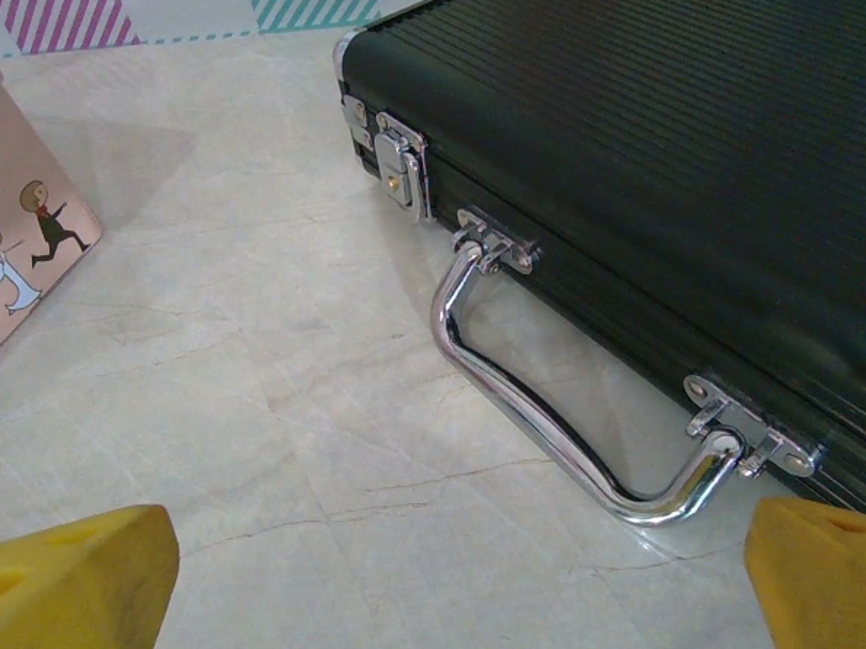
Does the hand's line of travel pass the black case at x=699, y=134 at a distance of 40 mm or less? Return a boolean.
False

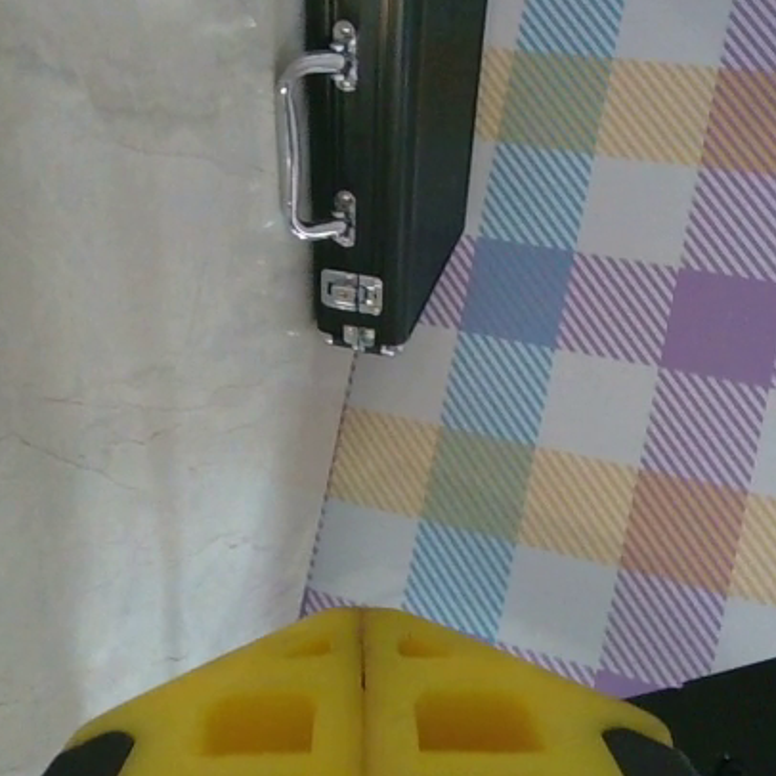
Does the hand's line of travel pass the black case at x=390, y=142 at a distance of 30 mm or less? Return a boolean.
True

